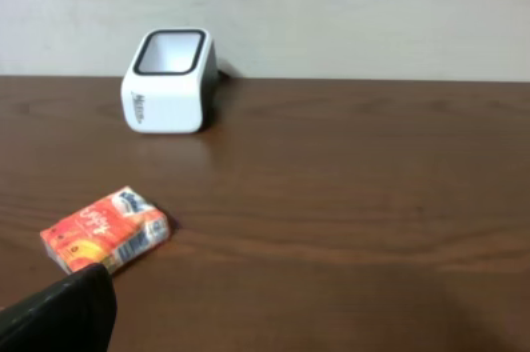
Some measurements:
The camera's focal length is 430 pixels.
Question: Robot, how far forward along the approach axis is the package from your fingertips?
Answer: Roughly 0.189 m.

Question: Where does the package sit, left or right, with respect to the gripper?
Answer: Left.

